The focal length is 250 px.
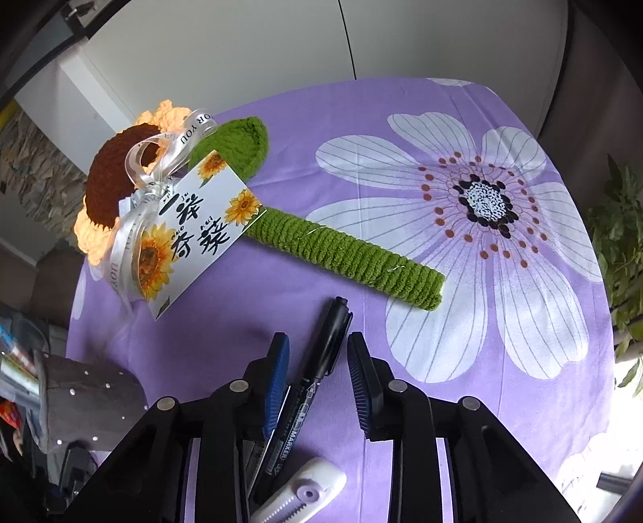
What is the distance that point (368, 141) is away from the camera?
0.185 m

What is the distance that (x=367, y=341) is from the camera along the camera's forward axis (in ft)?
0.426

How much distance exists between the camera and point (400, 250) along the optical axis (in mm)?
144

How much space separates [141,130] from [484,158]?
33.1 cm

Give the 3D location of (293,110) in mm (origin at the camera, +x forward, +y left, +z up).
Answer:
(227, 29, 181)

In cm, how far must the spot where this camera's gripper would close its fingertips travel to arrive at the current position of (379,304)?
3.9

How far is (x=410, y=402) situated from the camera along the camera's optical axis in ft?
0.221

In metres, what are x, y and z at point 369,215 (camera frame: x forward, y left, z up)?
(0.158, -0.033, 0.039)

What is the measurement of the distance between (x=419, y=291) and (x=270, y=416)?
8.8 cm

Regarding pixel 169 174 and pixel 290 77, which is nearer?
pixel 169 174

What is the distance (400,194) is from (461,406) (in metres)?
0.137

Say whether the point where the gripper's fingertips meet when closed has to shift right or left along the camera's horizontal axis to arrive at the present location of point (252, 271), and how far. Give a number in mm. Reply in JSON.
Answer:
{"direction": "left", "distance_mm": 46}

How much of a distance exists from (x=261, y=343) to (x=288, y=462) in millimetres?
75

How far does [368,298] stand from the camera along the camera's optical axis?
0.138m

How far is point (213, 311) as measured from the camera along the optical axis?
0.513ft

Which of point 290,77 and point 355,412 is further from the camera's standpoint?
point 290,77

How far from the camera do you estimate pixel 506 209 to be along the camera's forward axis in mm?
137

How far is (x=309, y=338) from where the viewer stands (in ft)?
0.450

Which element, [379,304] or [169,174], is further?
[169,174]

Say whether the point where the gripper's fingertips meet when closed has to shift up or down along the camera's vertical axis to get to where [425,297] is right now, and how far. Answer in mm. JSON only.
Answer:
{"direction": "up", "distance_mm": 26}

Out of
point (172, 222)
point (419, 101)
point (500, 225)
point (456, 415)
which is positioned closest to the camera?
point (456, 415)

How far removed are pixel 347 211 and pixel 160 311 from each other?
0.471 feet

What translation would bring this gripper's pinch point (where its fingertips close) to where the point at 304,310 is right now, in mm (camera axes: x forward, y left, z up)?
(15, 10, 16)

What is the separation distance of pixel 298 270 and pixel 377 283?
0.172 feet

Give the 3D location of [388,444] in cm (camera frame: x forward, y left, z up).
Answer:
(10.5, -3.6, -8.9)

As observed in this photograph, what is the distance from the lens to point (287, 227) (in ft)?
0.450

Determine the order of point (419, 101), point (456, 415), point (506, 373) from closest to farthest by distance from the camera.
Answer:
point (456, 415), point (506, 373), point (419, 101)
